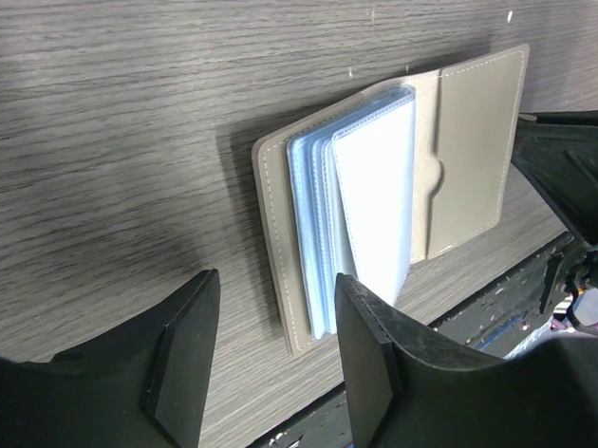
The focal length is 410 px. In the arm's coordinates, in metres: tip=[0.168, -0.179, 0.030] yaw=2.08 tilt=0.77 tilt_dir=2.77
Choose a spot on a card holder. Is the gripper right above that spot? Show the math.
Card holder: pixel (468, 92)
Going straight down, the gripper lands at: (245, 259)
Gap right in the image ≈ 0.113 m
Gap up in the image ≈ 0.058 m
Image right, in the arm's axes = (cos(yaw), sin(yaw)) = (cos(2.08), sin(2.08)) = (-0.487, 0.873)
Image up, in the arm's axes = (-sin(yaw), cos(yaw)) = (-0.873, -0.487)
Move = gap right * image right + gap up * image up = 0.113 * (-0.487, 0.873) + 0.058 * (-0.873, -0.487) = (-0.106, 0.070) m
New position = tip + move = (0.168, -0.179) + (-0.106, 0.070) = (0.062, -0.109) m
Length of the move = sqrt((-0.106)^2 + 0.070^2) = 0.127 m
Lined up (within 0.02 m)? 0.127 >= 0.02, so no
